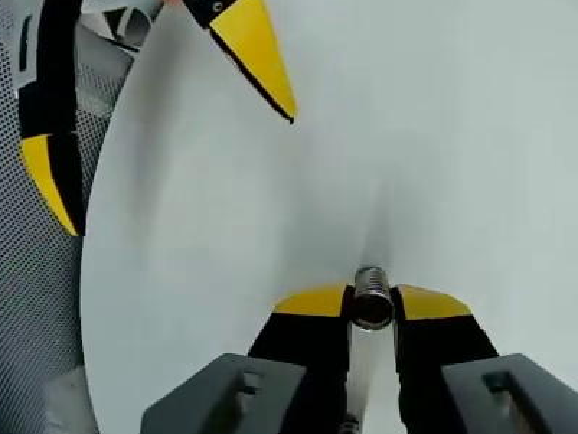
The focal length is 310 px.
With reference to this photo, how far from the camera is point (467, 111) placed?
15.2 cm

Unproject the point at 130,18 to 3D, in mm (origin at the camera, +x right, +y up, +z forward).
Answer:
(-312, 328, 413)

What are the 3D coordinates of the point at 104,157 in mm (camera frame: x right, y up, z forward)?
(-141, 36, 197)

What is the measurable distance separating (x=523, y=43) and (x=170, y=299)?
29.5 cm

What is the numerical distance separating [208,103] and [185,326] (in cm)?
13.7

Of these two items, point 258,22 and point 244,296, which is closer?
point 258,22

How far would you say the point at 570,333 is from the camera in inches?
4.79

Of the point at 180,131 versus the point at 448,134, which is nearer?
the point at 448,134

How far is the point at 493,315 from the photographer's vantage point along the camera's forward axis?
13.6cm

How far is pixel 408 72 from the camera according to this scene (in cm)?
16.1

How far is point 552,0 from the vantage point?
0.453 ft

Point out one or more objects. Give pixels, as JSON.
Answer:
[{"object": "spring", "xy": [374, 299]}]

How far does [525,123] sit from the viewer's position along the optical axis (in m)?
0.143

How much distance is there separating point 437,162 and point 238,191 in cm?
11.3

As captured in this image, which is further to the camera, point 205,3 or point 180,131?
point 180,131

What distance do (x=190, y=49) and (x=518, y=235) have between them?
0.823 ft

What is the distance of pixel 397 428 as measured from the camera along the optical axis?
138 millimetres

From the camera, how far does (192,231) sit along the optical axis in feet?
0.571
